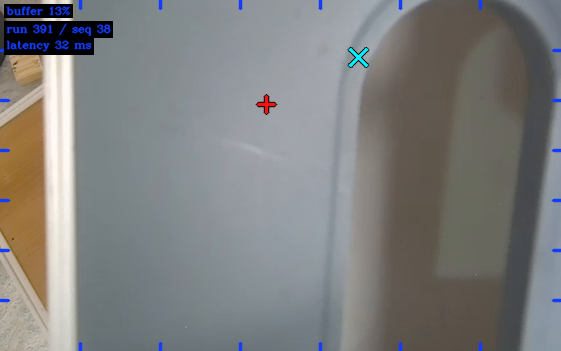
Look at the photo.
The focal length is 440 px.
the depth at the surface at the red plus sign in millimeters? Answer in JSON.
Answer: {"result_mm": 60}
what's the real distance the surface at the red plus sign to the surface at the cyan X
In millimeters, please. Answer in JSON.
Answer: {"result_mm": 14}
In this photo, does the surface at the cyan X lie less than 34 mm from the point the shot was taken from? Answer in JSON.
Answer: {"result": false}
